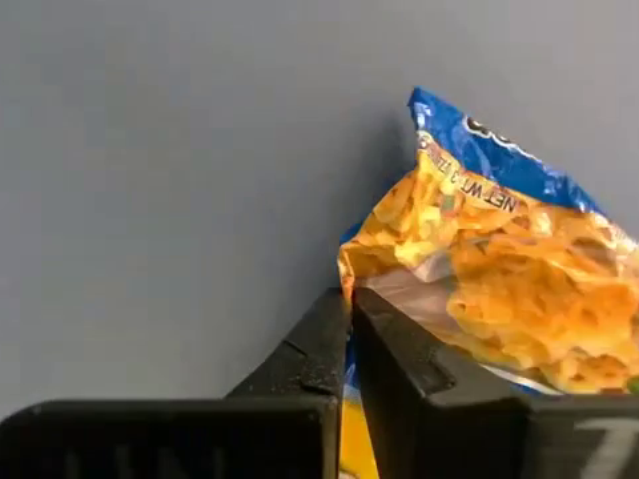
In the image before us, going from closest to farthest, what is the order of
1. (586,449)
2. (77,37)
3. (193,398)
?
(586,449) < (77,37) < (193,398)

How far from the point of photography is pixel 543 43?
0.111 meters

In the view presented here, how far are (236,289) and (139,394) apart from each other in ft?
0.127

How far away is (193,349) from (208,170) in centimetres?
4.7

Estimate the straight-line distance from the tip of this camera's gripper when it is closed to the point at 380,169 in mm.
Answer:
37

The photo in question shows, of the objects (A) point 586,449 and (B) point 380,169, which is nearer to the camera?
(A) point 586,449

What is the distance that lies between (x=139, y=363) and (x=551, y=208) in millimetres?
111

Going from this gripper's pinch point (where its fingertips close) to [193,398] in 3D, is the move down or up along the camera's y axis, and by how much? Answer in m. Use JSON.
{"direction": "down", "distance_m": 0.025}

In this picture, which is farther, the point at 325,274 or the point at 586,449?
the point at 325,274

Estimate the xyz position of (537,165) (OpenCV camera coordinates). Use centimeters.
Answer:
(5.3, -1.8, 10.4)

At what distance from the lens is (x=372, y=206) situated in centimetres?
11.3

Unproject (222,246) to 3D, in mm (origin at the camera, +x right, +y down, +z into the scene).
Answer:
(-25, 2, 110)

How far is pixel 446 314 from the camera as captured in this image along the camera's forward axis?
0.337ft

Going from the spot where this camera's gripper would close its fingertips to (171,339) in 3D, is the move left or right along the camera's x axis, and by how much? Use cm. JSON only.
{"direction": "left", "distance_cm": 4.8}

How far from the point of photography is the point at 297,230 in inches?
4.40

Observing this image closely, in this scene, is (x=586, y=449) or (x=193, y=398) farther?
(x=193, y=398)

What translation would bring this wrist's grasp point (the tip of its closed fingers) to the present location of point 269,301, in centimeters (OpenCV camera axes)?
(-2.3, -0.2, 0.5)

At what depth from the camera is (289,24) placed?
0.102 meters

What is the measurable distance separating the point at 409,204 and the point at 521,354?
1.76 inches

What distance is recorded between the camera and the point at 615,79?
0.116 meters

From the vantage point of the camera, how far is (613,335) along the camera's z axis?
0.102m

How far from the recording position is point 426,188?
0.099m

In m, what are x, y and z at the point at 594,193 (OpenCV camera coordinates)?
(0.077, -0.013, 0.121)

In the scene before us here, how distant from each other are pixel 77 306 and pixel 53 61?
0.191ft

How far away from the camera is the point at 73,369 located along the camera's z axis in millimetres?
111

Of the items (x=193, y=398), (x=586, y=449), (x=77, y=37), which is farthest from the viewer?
(x=193, y=398)
